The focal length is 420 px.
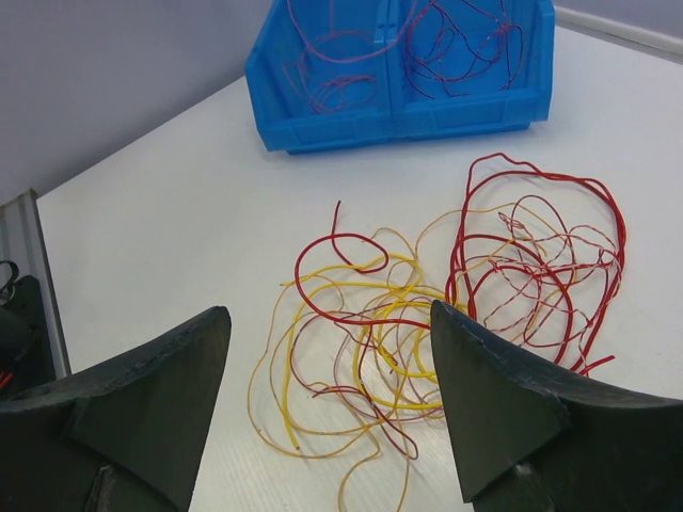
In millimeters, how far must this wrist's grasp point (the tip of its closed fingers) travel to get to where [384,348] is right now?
203

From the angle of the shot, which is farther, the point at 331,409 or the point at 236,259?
the point at 236,259

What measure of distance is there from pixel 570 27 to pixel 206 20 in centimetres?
50.8

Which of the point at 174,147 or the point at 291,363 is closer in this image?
the point at 291,363

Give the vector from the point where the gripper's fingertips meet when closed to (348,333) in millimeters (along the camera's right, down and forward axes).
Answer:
(9, 41, 194)

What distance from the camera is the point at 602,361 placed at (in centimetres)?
29.6

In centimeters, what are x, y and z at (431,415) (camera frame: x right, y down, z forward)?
(6.3, 11.3, 30.3)

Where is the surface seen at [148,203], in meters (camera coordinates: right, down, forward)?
(-0.246, -0.071, 0.531)

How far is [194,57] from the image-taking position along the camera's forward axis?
2.063 ft

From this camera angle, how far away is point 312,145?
47.9cm

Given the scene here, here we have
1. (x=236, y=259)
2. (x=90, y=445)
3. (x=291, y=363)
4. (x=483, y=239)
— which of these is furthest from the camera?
(x=236, y=259)

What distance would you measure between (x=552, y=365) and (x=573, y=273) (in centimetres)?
28.6

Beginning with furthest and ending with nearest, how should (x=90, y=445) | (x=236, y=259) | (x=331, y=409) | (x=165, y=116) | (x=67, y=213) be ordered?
(x=165, y=116)
(x=67, y=213)
(x=236, y=259)
(x=331, y=409)
(x=90, y=445)

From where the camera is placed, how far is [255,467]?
31.1cm

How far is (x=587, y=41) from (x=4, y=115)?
748mm

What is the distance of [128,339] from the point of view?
411mm

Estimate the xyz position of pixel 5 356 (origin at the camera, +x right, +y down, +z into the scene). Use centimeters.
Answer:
(-32.9, 9.5, 40.5)

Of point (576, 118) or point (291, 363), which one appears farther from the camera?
point (576, 118)

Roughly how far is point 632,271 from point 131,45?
652 mm

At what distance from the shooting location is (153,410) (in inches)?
3.53

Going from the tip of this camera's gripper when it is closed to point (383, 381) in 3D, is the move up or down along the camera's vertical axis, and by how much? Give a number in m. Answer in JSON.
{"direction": "down", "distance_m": 0.076}

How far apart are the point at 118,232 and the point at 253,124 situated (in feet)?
0.73

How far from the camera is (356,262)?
0.40 metres

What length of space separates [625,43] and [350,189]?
387mm

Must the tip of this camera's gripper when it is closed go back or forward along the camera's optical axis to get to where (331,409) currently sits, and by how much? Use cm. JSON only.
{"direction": "forward", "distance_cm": 17.4}

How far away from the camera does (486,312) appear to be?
0.34 meters

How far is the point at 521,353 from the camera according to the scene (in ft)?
0.31
